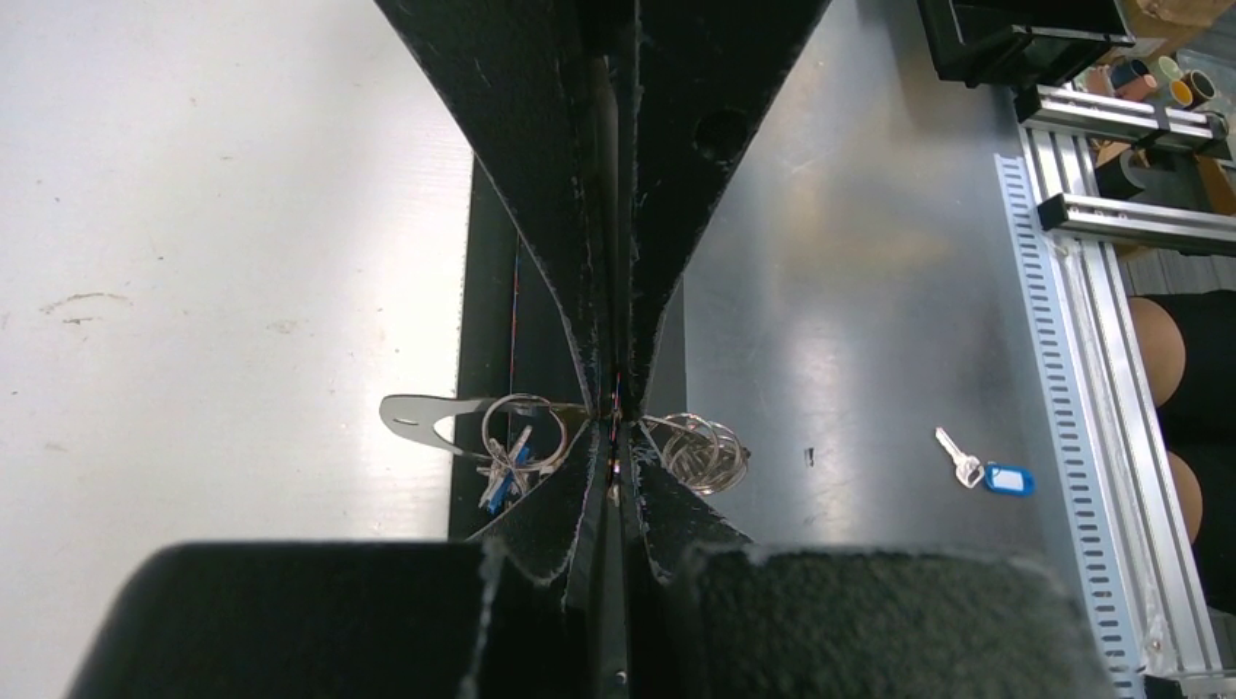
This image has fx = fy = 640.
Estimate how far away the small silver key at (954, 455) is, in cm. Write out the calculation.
True size: about 5.1 cm
Edge pixels: (936, 437), (980, 481)
Size in the image = sqrt((980 - 936)^2 + (481 - 437)^2) = 62 px
Depth = focal length * true size / size in the image = 640 * 5.1 / 62 = 52.6 cm
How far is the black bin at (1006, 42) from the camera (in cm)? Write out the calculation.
True size: about 18.2 cm
Edge pixels: (929, 43), (1131, 43)
Size in the image = 1131 - 929 = 202 px
Depth = focal length * true size / size in the image = 640 * 18.2 / 202 = 57.7 cm
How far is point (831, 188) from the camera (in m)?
0.564
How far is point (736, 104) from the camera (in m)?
0.079
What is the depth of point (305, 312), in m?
0.423
